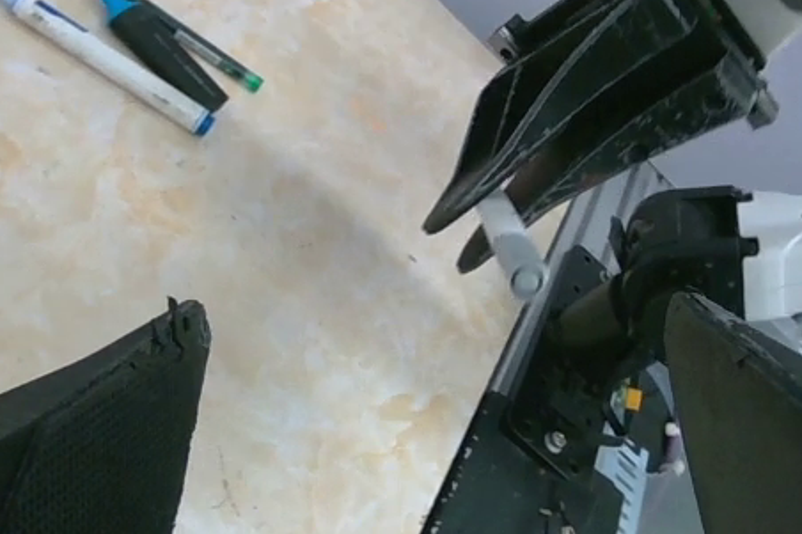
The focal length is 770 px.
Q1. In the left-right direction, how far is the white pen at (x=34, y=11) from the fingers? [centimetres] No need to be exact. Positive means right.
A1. -21

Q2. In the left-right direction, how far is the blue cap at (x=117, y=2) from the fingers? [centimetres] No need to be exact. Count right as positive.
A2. -19

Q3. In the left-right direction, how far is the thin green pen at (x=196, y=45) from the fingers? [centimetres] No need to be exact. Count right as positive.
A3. -15

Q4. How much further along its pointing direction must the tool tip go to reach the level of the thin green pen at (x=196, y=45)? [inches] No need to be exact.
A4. 12

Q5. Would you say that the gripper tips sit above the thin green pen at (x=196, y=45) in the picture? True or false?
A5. False.

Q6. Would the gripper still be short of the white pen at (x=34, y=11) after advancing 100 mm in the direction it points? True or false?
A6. True.

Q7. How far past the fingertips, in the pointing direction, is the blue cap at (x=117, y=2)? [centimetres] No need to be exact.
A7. 29

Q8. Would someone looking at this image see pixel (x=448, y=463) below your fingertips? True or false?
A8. True.

